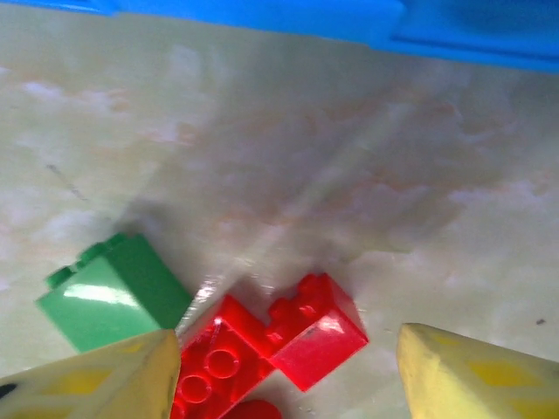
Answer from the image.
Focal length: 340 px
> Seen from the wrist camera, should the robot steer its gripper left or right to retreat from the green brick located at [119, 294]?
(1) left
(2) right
2
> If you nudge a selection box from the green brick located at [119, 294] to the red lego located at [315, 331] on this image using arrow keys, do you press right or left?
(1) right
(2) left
1
